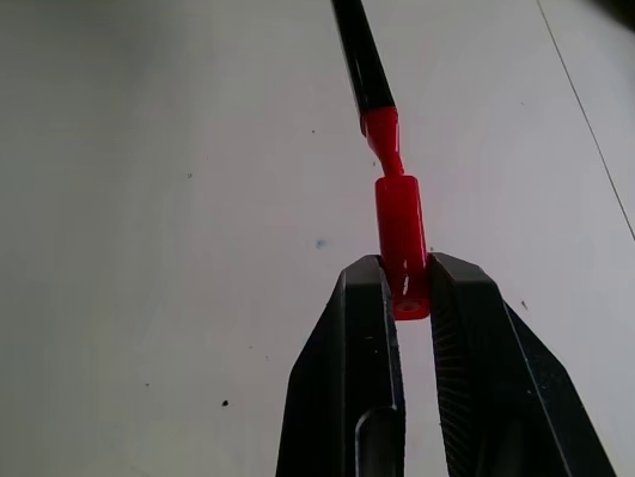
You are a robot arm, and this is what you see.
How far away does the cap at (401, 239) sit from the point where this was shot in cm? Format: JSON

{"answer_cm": 10.0}

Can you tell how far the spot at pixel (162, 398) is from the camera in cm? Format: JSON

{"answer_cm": 13.9}

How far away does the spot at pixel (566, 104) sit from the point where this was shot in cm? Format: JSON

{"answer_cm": 30.3}

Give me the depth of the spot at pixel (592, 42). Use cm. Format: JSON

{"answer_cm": 35.5}

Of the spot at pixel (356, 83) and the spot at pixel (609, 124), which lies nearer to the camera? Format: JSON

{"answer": "spot at pixel (356, 83)"}

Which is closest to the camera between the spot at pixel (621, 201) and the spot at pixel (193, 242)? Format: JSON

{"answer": "spot at pixel (193, 242)"}

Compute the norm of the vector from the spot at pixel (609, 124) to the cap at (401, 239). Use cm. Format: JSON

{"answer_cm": 28.3}

